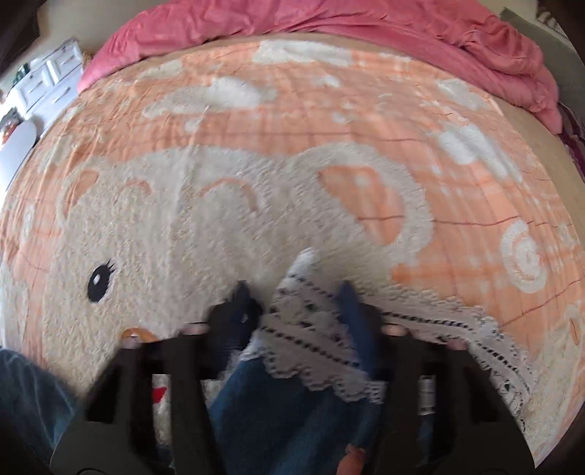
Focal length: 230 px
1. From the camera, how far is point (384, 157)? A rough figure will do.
Roughly 16 centimeters.
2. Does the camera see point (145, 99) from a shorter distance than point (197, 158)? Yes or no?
No
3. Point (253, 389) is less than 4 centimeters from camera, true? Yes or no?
No
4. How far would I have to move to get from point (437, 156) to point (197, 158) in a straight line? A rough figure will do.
approx 20 centimeters
